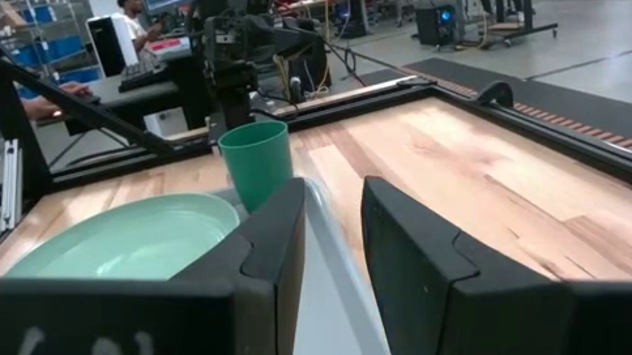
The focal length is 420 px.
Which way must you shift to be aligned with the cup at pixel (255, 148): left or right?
Left.

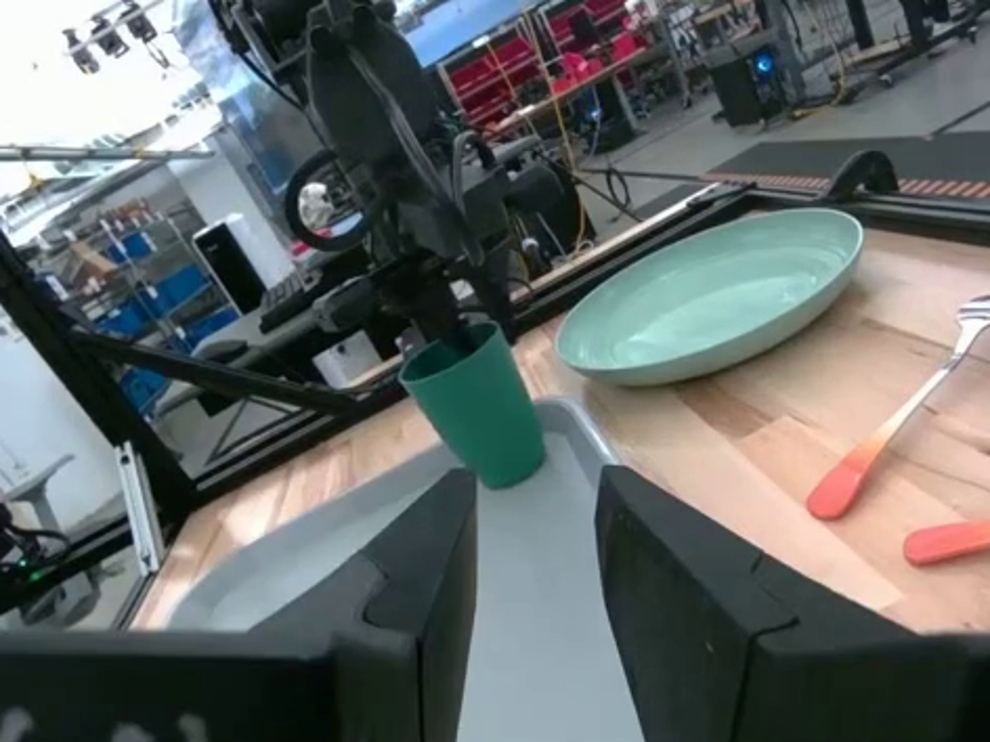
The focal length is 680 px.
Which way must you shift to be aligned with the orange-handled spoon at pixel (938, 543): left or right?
Right.

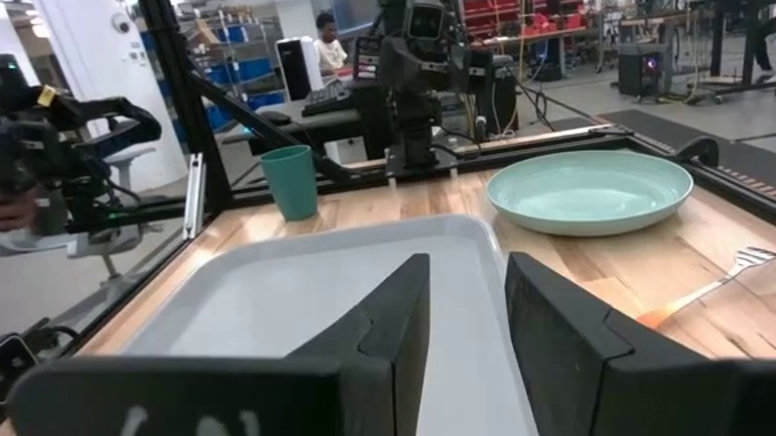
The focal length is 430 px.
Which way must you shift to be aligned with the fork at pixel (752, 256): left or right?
Right.

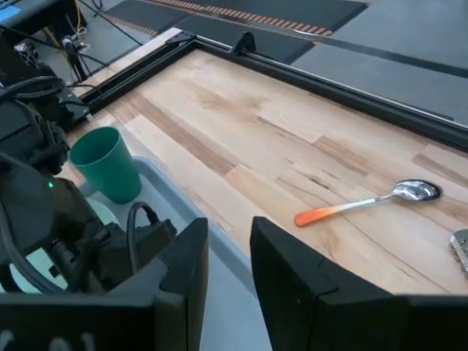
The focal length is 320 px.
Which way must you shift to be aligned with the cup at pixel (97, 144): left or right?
Left.

